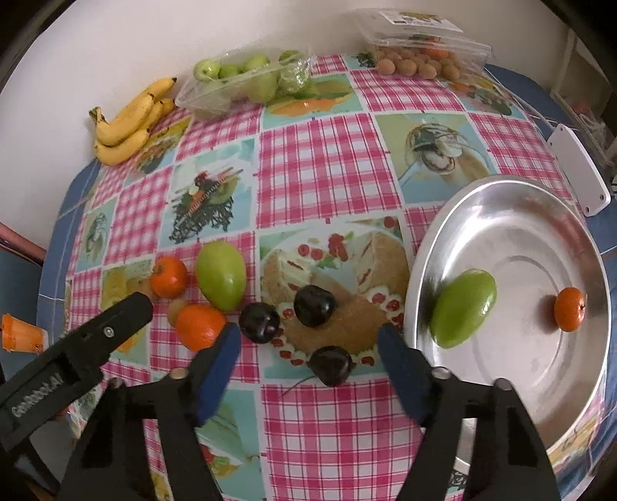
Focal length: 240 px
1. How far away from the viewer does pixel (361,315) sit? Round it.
I'd say 16 cm.
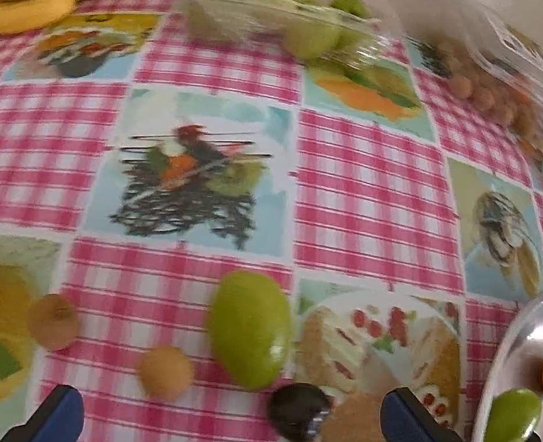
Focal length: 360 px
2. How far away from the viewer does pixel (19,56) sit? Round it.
I'd say 24 cm.
